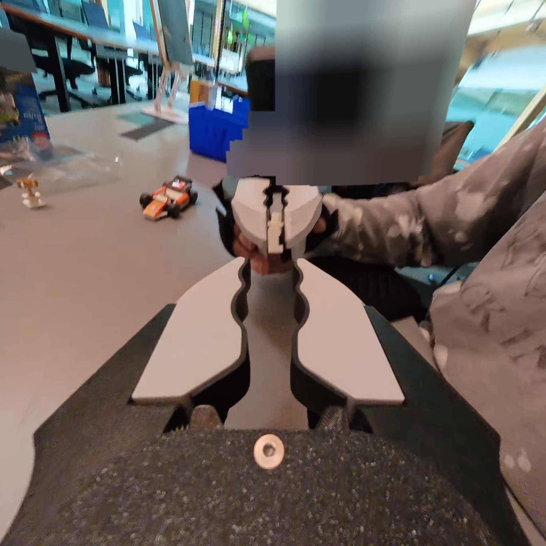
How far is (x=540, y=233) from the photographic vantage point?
0.776 feet

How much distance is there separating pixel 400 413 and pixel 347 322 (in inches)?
1.25

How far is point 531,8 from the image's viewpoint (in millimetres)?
3961

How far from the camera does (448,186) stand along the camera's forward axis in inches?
13.99

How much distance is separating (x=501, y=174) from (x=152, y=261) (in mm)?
425

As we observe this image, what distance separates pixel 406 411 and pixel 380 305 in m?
0.282

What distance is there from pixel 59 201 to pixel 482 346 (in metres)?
0.533

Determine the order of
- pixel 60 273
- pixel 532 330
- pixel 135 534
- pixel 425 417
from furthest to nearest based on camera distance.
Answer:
pixel 60 273 → pixel 532 330 → pixel 425 417 → pixel 135 534

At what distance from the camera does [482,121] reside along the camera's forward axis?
15.569 ft

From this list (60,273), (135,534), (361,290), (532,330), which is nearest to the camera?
(135,534)

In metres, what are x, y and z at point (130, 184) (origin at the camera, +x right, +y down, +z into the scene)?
(-0.243, -0.150, 0.434)

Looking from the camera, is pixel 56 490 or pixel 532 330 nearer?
pixel 56 490

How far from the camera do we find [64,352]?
190mm

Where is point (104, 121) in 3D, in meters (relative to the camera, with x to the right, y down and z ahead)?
(-0.458, -0.413, 0.698)

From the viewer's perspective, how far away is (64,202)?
0.340 m

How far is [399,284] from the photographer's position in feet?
1.232

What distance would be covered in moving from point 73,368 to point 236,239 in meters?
0.158

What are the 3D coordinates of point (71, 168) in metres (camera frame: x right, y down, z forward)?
(-0.304, -0.156, 0.384)

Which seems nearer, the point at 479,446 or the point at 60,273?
the point at 479,446

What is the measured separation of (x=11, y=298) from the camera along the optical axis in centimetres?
21.2

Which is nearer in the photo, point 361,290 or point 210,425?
point 210,425

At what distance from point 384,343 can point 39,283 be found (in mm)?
294

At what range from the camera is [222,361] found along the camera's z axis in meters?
0.071
